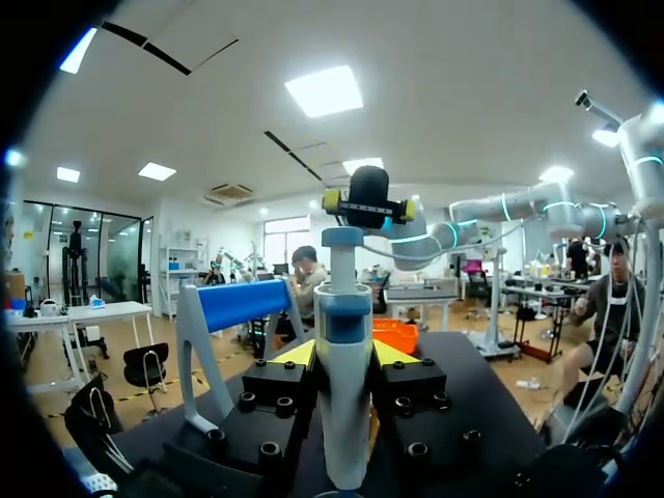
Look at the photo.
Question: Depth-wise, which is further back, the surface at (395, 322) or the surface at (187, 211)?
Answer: the surface at (187, 211)

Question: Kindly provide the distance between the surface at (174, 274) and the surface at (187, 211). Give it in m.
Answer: around 1.49 meters

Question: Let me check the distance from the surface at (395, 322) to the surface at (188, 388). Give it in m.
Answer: around 0.73 meters

